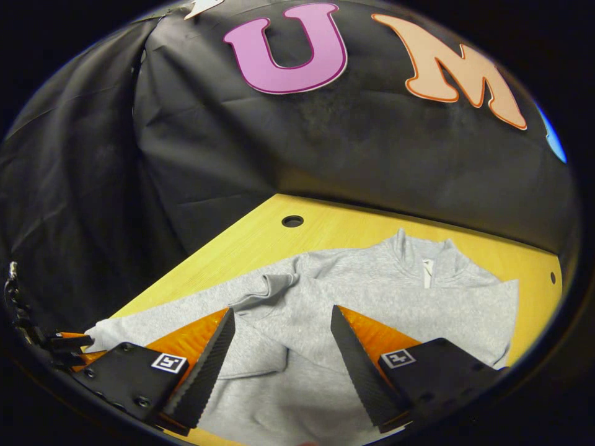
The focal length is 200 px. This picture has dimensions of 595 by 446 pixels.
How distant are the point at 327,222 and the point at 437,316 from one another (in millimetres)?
352

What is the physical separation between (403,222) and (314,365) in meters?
0.431

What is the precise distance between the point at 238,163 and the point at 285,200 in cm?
19.2

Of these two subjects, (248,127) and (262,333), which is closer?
(262,333)

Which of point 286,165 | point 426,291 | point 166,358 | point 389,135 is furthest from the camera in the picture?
point 286,165

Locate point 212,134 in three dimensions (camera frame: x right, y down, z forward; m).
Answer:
(-0.250, -0.305, 0.503)

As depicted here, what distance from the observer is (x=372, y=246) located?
0.375 m

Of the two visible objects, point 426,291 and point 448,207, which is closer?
point 426,291

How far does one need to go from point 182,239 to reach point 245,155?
1.810ft

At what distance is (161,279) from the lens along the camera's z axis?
32.7cm

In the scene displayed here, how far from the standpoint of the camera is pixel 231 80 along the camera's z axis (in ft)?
1.223

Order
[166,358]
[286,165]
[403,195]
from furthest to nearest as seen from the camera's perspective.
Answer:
1. [286,165]
2. [403,195]
3. [166,358]

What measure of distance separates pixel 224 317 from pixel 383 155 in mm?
447

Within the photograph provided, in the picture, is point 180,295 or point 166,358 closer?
point 166,358

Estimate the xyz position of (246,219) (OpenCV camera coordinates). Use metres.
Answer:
(-0.138, -0.011, 0.523)

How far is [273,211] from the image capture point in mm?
551

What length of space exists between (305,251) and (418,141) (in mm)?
364

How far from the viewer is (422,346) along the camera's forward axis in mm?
66

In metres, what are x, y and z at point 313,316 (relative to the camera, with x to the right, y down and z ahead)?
(0.026, 0.152, 0.255)

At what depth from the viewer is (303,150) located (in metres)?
0.488

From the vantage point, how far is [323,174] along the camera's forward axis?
0.511m

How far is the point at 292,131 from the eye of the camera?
0.460 m

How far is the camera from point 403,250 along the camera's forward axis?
0.350m
